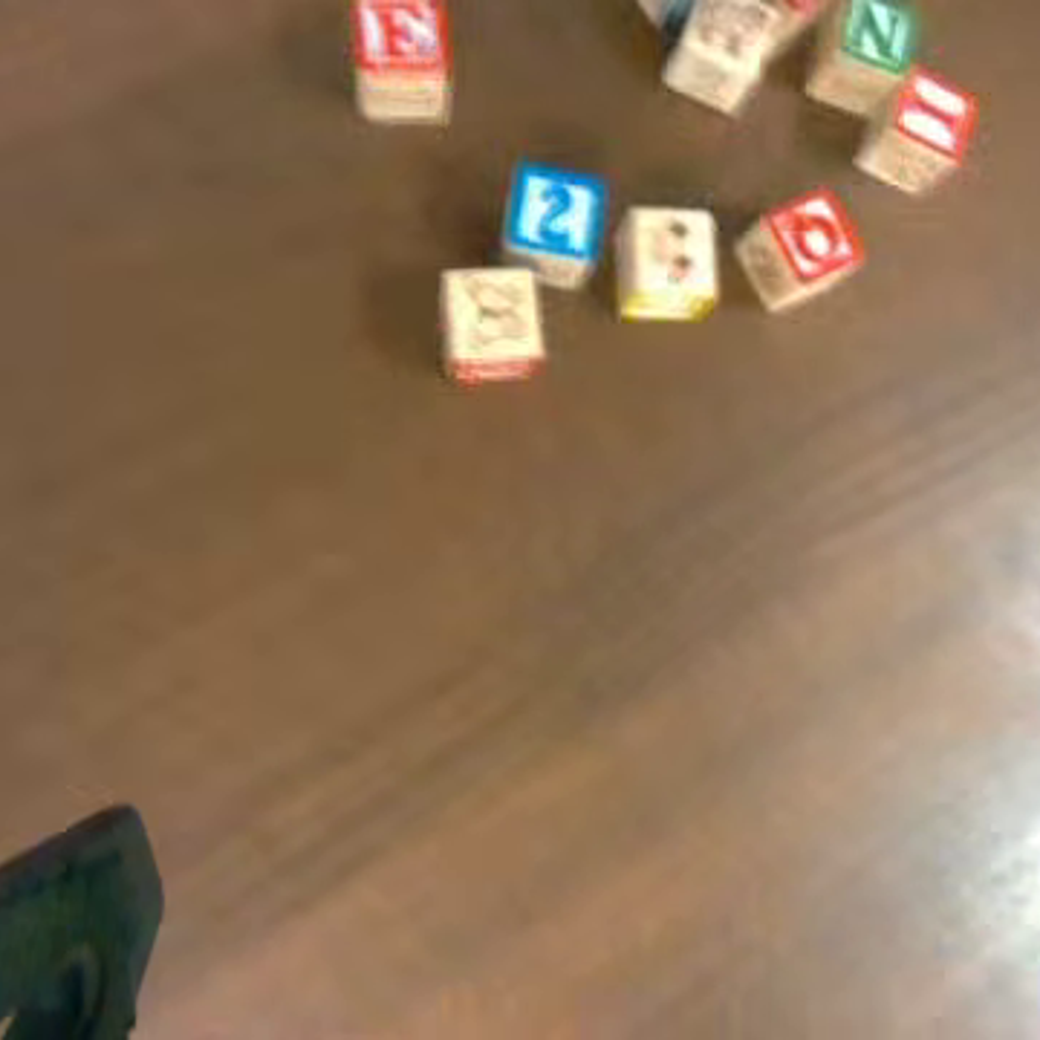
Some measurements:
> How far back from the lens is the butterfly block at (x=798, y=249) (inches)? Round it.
approx. 13 in
